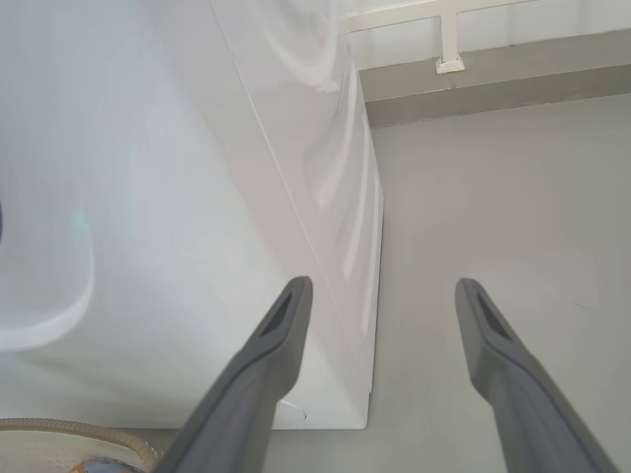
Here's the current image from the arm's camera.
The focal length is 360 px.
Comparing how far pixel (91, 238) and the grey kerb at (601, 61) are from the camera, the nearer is pixel (91, 238).
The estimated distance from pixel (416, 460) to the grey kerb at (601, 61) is 93.2 centimetres.
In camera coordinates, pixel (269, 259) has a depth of 20.4 centimetres.
